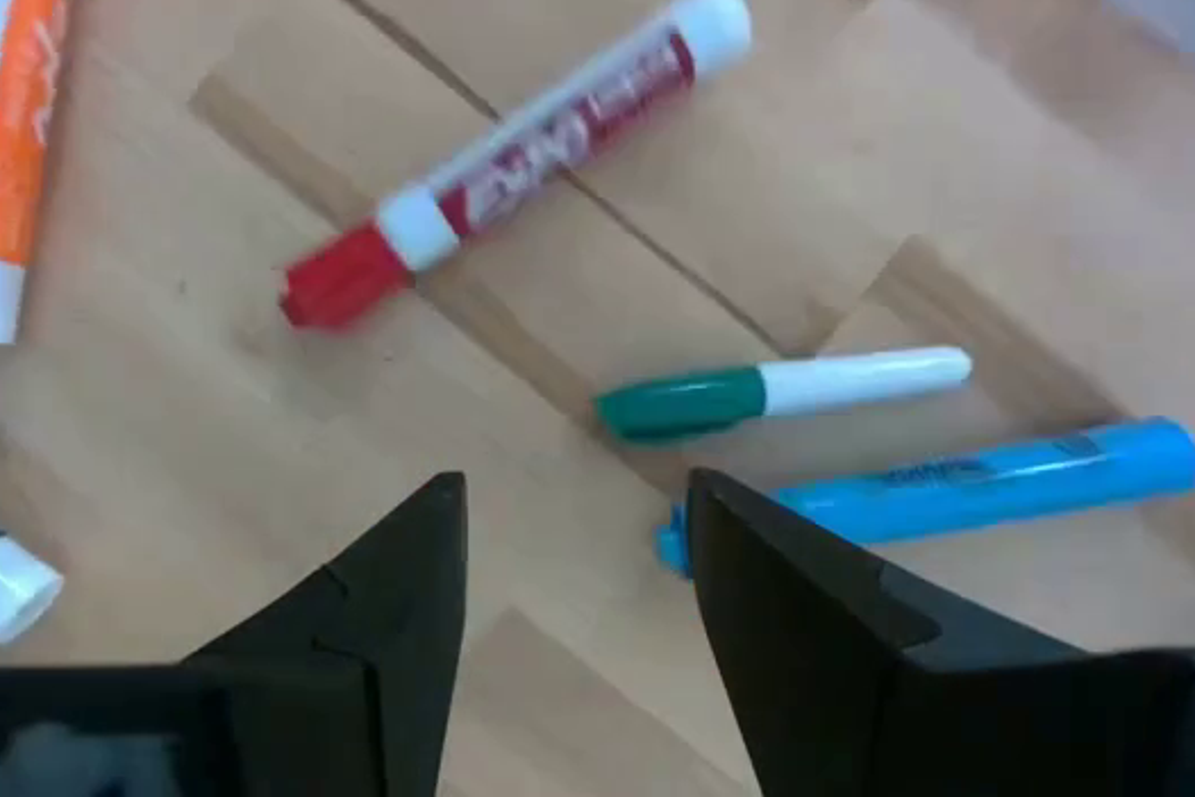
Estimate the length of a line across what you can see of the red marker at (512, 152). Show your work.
Real size ≈ 1.7 cm
Endpoints: (496, 127), (538, 189)
Apparent size = √((538 − 496)² + (189 − 127)²) = 75 px
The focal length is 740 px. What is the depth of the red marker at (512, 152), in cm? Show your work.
Depth = focal length × real size / apparent size = 740 × 1.7 / 75 = 16.8 cm
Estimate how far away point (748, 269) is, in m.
0.18
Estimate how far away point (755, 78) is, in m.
0.17
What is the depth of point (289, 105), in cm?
17.4
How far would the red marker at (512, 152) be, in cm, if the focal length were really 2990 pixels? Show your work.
Depth = focal length × real size / apparent size = 2990 × 1.7 / 75 = 67.8 cm
